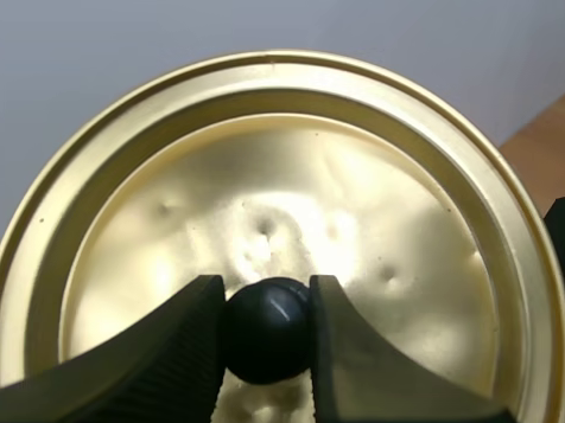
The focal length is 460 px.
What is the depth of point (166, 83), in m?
0.148
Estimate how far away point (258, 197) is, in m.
0.152
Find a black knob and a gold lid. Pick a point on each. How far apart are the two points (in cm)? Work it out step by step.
Black knob: at (265, 331), depth: about 11.4 cm
Gold lid: at (280, 162), depth: about 15.3 cm
Gap in the image plane: about 4.3 cm
Depth gap = 15.3 - 11.4 = 3.9 cm
Straight-line distance = sqrt(gap in the image plane^2 + depth gap^2) = sqrt(4.3^2 + 3.9^2) = 5.8 cm
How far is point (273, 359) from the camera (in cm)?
11.4
